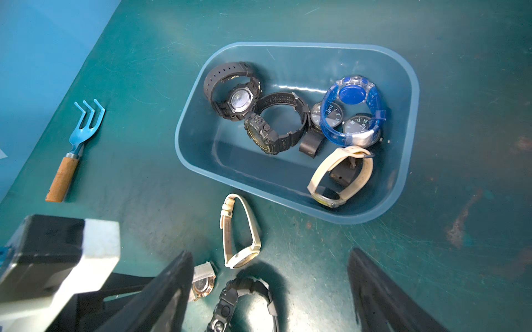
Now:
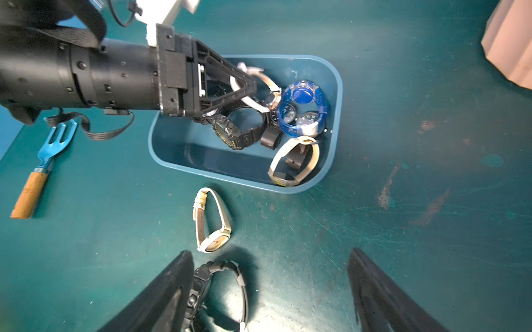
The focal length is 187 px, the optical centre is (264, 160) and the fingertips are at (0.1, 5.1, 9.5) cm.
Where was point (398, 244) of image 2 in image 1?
[473, 296]
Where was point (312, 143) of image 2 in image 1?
[366, 156]
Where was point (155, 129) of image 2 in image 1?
[182, 125]
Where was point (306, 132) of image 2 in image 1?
[358, 142]
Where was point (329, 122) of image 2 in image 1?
[386, 130]
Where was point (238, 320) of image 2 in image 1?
out of view
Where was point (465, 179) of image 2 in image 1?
out of view
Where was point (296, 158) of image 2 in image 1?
[344, 173]
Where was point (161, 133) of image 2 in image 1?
[188, 129]
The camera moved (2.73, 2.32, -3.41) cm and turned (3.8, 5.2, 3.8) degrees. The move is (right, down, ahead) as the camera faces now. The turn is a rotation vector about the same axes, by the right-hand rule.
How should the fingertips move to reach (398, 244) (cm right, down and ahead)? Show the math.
Same point in image 1: (473, 296)
Lens distortion: small
Corrected for the turn = (473, 296) rotated by (-3.8, -5.2, -3.8) degrees = (455, 289)
Disparity in x = 455 - 398 = 57 px
Pixels from centre = 455 - 264 = 191 px
Depth = (focal length · move right - pixels from centre · move ahead) / disparity = (187 · 2.73 - 191 · (-3.41)) / 57 = (510.51 - (-651.31)) / 57 = 1161.82 / 57 = 20.4 cm
Right of the camera ≈ 14.6 cm
Down from the camera ≈ 8.6 cm
Offset = (right, down, depth) - fingertips = (14.6, 8.6, 20.4) - (0.1, 5.1, 9.5) = (14.5, 3.5, 10.9) cm
If I closed now, would that point be between the fingertips? no
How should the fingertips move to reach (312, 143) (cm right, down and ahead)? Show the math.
Same point in image 1: (366, 156)
Lens distortion: small
Corrected for the turn = (366, 156) rotated by (-3.8, -5.2, -3.8) degrees = (345, 162)
Disparity in x = 345 - 312 = 33 px
Pixels from centre = 345 - 264 = 81 px
Depth = (focal length · move right - pixels from centre · move ahead) / disparity = (187 · 2.73 - 81 · (-3.41)) / 33 = (510.51 - (-276.21)) / 33 = 786.72 / 33 = 23.8 cm
Right of the camera ≈ 6.1 cm
Down from the camera ≈ -2.0 cm
Offset = (right, down, depth) - fingertips = (6.1, -2.0, 23.8) - (0.1, 5.1, 9.5) = (6.0, -7.1, 14.3) cm
If I closed now, would that point be between the fingertips? no
